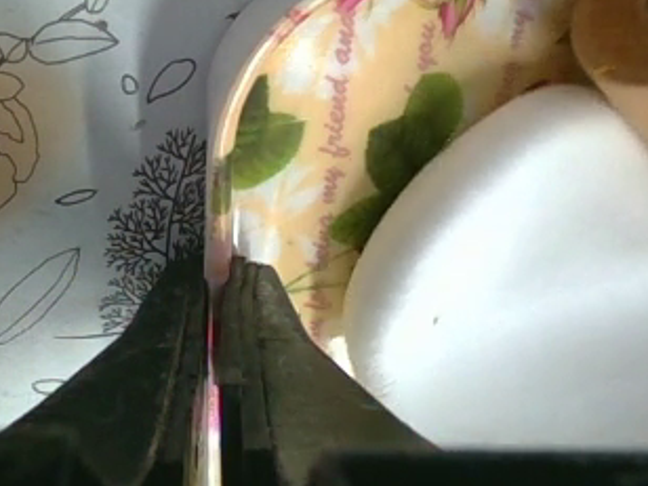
Operator: Please tell me the depth of the point at column 91, row 47 as seen from the camera. Round it. Write numbers in words.
Robot: twelve centimetres
Operator: Between the point at column 428, row 293 and the point at column 434, row 97, what's the distance? Round it. Write numbers in words.
Robot: three centimetres
Operator: Q: distance between the point at column 602, row 312 and the point at column 175, row 85? Round it. Write numbers in words.
Robot: ten centimetres
